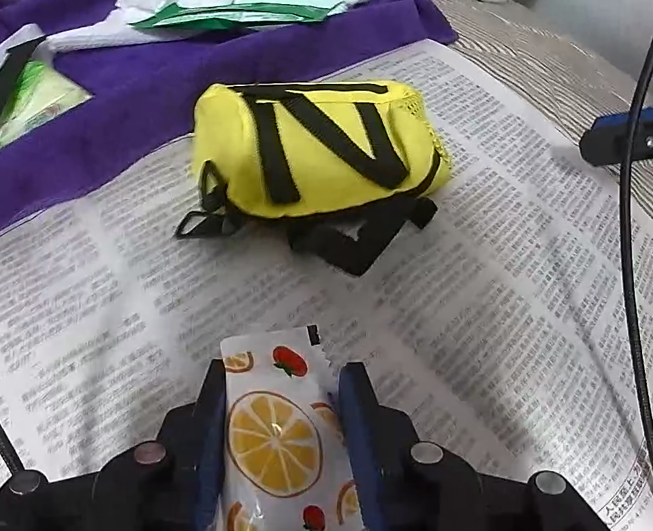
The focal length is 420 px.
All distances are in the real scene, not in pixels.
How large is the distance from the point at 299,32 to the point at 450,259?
13.2 cm

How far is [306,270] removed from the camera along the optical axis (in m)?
0.148

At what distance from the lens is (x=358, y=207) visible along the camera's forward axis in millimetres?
149

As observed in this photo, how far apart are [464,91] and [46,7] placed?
0.306 meters

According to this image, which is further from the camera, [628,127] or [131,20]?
[131,20]

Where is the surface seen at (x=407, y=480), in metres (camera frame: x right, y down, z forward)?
(0.017, 0.042, 0.074)

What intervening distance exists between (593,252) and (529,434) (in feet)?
0.328

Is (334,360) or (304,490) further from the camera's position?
(334,360)

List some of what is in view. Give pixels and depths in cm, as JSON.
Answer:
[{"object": "green packet", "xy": [224, 12], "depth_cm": 20.3}, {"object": "purple towel", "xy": [129, 95], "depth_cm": 14.5}, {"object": "newspaper", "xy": [497, 237], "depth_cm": 16.7}]

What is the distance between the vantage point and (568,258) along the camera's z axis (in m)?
0.167

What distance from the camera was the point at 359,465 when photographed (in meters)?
0.083

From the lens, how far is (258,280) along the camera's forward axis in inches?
5.63

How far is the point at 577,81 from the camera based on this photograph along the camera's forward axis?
0.300 meters

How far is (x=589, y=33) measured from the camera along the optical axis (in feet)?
1.488

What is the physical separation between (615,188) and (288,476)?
0.781ft

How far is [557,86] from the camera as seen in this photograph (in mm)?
280

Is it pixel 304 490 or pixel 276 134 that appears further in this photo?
pixel 276 134

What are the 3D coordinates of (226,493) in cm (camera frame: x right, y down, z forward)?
(-2.2, 5.2, 8.4)
